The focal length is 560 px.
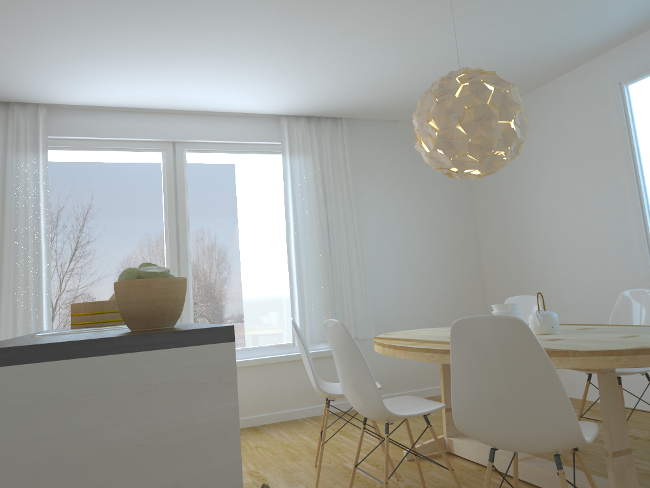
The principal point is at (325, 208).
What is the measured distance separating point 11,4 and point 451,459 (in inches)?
141

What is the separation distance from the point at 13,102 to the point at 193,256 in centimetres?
186

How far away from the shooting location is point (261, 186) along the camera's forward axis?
5.20 m

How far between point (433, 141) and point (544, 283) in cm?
260

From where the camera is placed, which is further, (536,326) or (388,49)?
(388,49)

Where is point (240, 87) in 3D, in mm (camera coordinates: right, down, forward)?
(-673, -961, 4461)

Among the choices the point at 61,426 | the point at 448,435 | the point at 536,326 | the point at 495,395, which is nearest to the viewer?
the point at 61,426

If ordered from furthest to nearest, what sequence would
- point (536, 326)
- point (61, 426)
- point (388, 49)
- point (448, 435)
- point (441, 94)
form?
point (388, 49) > point (448, 435) > point (441, 94) > point (536, 326) > point (61, 426)

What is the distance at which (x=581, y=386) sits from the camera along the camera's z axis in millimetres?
4667

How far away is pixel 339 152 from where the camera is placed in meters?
5.40

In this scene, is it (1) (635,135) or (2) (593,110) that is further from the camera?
(2) (593,110)

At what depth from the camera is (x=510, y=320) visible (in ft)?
5.84

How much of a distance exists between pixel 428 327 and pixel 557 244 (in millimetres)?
1436

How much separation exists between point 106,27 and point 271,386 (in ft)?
10.2

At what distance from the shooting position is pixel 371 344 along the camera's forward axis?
17.1 feet

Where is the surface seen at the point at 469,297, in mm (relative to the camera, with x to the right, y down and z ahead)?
(1466, 898, 5704)

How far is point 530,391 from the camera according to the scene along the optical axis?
1.78 metres

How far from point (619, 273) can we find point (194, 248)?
3.44m

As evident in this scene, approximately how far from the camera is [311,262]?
503 centimetres

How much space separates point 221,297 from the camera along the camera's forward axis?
4882mm

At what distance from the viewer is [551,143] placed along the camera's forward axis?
493 cm

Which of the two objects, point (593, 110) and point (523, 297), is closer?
point (523, 297)

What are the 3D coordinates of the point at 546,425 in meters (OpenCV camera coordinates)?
(0.70, 0.68, 1.77)
